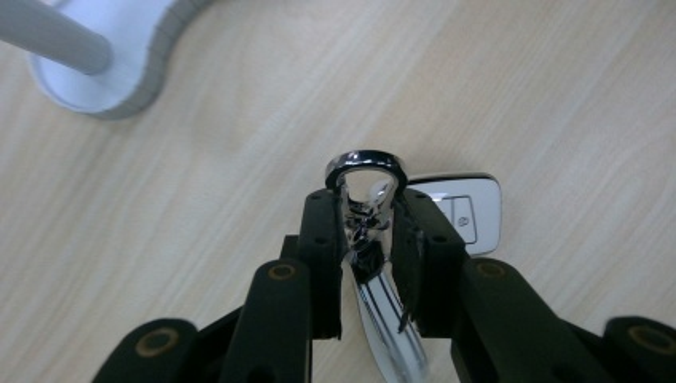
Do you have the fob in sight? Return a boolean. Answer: true
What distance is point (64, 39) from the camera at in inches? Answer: about 5.7 inches
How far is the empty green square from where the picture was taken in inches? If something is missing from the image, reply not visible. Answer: not visible
